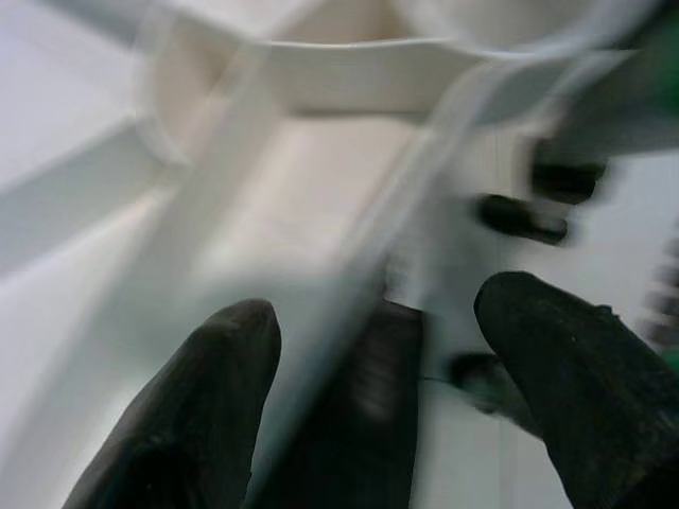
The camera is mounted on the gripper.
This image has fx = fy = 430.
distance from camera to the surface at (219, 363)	2.8 inches
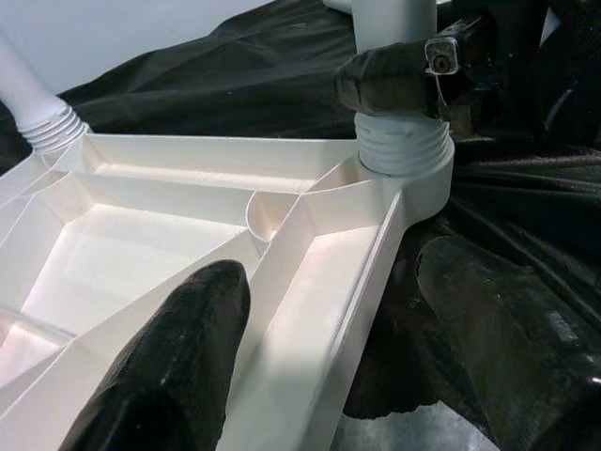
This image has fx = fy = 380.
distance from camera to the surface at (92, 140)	11.8 inches
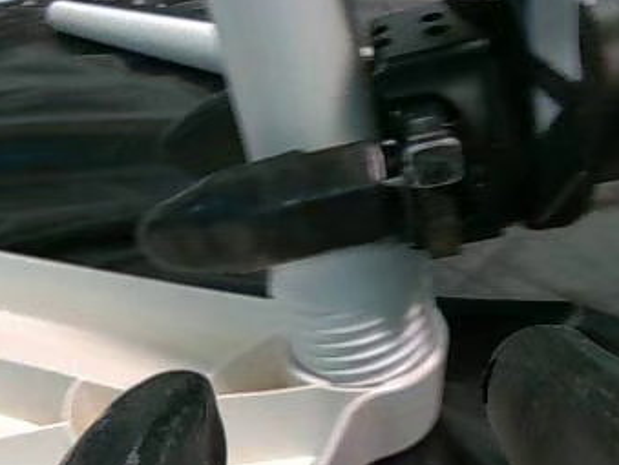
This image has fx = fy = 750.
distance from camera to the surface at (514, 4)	6.6 inches
